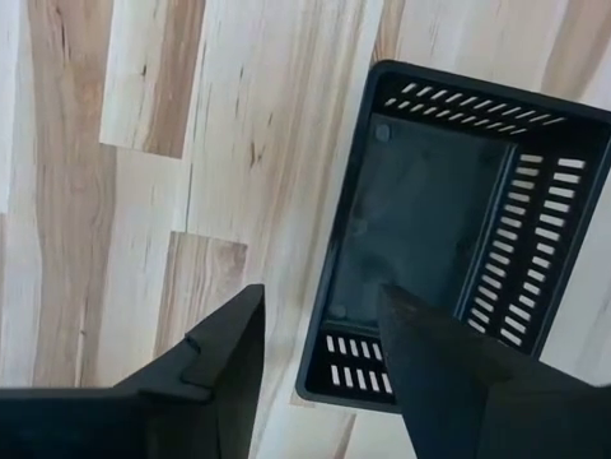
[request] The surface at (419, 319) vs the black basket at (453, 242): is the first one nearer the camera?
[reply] yep
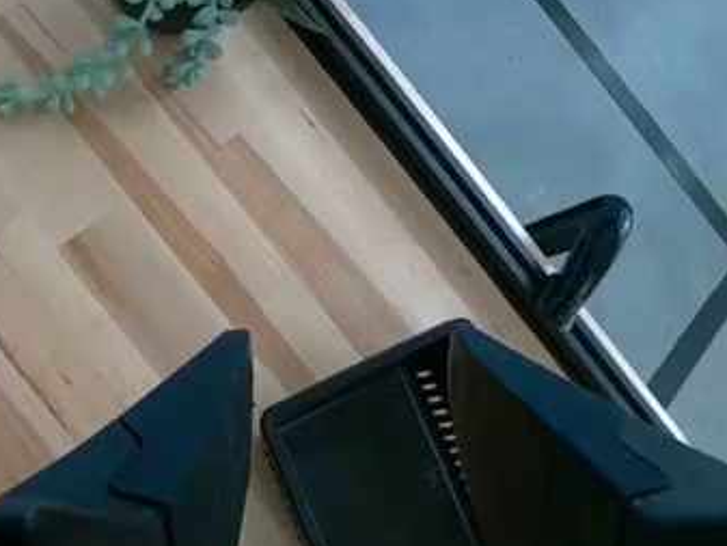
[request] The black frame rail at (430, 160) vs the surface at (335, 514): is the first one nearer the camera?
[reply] nope
